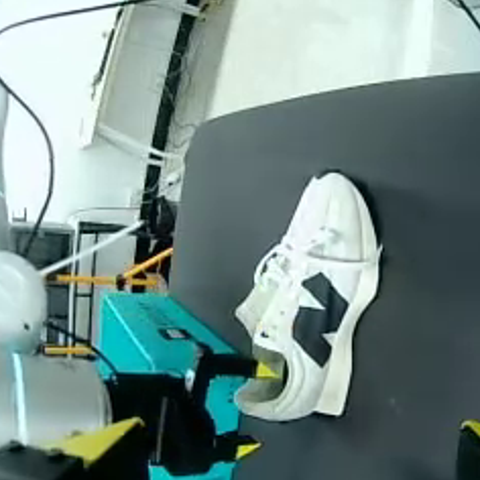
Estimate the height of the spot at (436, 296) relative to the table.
0 mm.

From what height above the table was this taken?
350 mm.

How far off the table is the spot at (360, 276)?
23 mm.

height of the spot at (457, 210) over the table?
0 mm.

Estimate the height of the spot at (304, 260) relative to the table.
66 mm.

